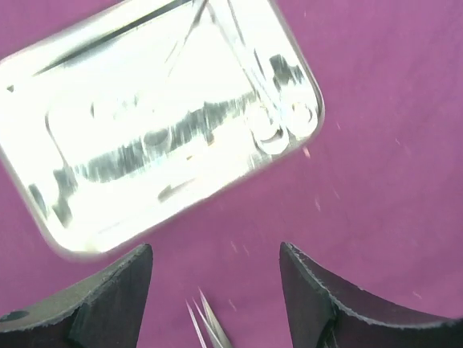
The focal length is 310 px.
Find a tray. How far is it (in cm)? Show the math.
Location: (149, 120)
Opposite edges: (13, 179), (288, 27)
Size in pixels = √((288 - 13)² + (179 - 27)²) = 314 px
True size ≈ 25.7 cm
Distance from the camera = focal length · true size / size in pixels = 310 · 25.7 / 314 = 25.4 cm
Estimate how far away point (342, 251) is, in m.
0.269
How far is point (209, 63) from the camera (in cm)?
25.7
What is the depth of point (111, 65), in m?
0.252
